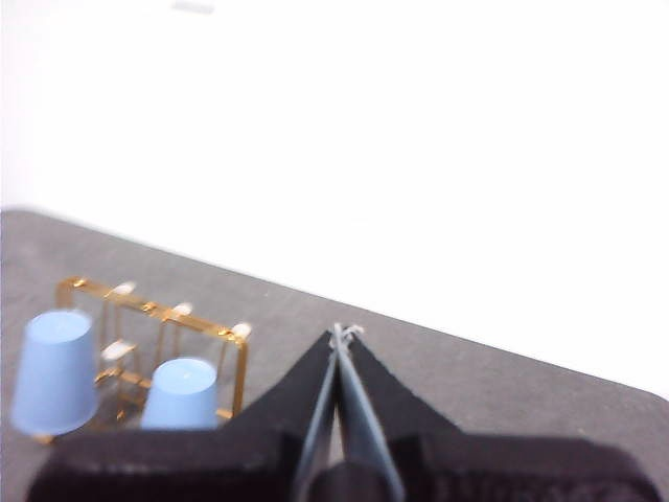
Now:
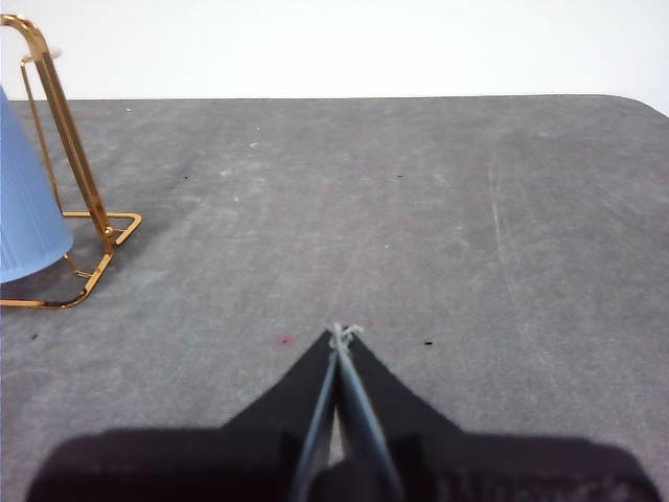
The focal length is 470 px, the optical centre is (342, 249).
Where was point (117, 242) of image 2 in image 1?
hidden
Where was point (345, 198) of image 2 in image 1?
hidden
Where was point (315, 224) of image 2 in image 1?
hidden
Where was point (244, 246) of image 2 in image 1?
hidden
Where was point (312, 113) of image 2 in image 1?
[402, 339]
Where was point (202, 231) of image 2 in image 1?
hidden
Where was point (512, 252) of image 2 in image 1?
out of view
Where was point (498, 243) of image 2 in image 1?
out of view
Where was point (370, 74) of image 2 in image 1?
[458, 317]
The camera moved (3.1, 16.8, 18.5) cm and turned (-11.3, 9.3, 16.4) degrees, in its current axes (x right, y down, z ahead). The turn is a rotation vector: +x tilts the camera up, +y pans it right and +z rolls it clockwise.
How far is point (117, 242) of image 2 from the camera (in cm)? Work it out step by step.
Match in image 1: hidden, so can't triangulate
Depth ≈ 38.0 cm
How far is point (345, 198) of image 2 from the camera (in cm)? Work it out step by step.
Match in image 1: hidden, so can't triangulate
Depth ≈ 45.0 cm
